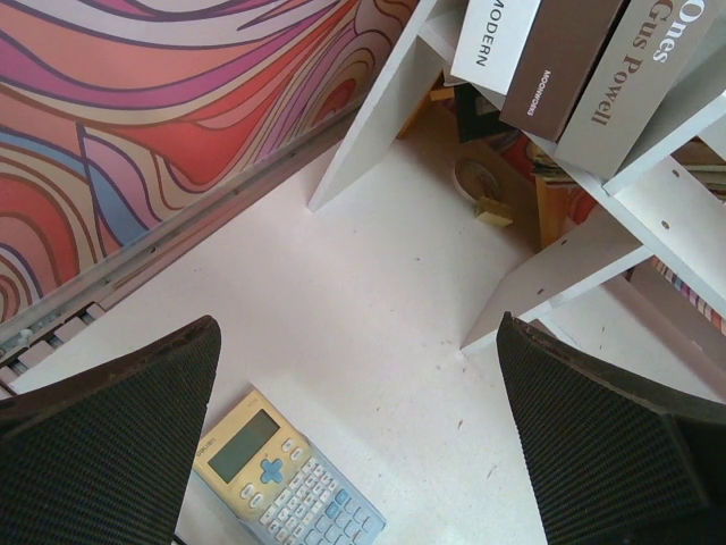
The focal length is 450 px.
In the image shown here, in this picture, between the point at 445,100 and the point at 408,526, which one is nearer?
the point at 408,526

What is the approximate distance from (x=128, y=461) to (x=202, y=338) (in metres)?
0.045

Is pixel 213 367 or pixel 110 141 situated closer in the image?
pixel 213 367

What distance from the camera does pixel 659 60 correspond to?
0.247 metres

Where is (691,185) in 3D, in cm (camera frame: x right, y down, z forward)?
(30.3, -8.0, 40.7)

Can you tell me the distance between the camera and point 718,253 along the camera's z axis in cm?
36.1

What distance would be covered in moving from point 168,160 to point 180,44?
123 millimetres

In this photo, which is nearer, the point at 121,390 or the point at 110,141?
the point at 121,390

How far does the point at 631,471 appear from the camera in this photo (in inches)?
2.99

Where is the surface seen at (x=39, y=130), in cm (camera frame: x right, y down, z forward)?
(-20.0, -8.7, 27.1)

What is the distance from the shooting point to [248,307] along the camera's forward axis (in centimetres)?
43.6

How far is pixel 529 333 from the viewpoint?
125 mm

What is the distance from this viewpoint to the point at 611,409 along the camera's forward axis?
82 mm

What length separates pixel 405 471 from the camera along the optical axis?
42.1 centimetres

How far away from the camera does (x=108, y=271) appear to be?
0.444 m

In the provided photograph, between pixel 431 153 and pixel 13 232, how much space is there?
0.534 metres

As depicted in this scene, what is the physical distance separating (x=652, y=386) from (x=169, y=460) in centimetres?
11.1
